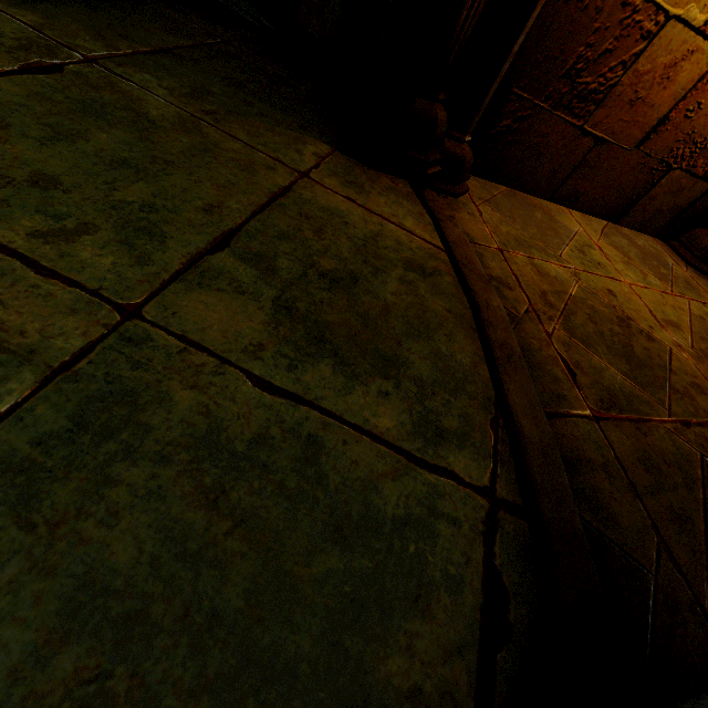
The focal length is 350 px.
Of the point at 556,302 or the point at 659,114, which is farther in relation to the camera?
the point at 659,114

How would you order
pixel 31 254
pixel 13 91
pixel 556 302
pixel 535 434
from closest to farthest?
1. pixel 31 254
2. pixel 535 434
3. pixel 13 91
4. pixel 556 302

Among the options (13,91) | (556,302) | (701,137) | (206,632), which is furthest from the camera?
(701,137)

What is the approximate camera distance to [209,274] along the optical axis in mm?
1132

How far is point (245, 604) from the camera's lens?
0.68m

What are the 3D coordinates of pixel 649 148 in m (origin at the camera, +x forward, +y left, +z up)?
(2.71, -2.26, 1.57)

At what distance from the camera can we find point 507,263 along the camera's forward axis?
6.69 ft

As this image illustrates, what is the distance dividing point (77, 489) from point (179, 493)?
0.18 meters

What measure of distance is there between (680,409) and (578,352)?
59cm

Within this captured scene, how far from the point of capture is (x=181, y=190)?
1329 millimetres

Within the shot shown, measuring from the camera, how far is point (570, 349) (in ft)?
5.68

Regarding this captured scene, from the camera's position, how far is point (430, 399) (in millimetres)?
1142

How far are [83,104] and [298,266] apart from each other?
3.72 feet

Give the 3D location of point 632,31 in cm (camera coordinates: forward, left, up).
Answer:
(210, -165, 192)

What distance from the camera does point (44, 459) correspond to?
70 centimetres

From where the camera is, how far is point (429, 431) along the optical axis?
1064 millimetres

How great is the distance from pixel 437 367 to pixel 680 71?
112 inches

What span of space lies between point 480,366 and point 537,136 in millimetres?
2176

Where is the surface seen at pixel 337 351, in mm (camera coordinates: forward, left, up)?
(1128, 51, 9)

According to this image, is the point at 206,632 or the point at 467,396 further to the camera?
the point at 467,396

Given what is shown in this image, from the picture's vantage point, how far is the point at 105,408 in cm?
79

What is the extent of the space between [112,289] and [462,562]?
1168 millimetres
